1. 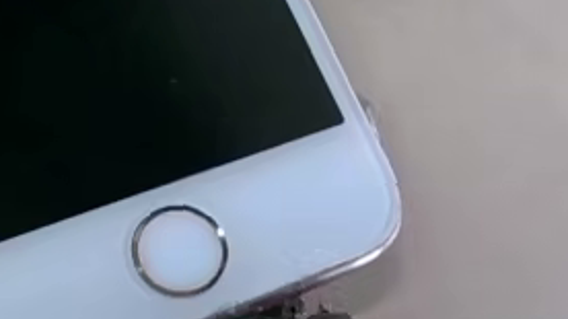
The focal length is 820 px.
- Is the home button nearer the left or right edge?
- Left.
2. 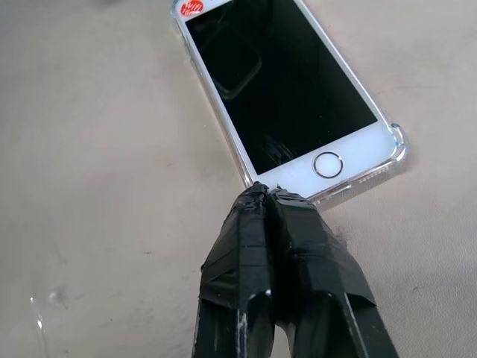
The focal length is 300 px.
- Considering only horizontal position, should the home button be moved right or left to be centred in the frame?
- Left.
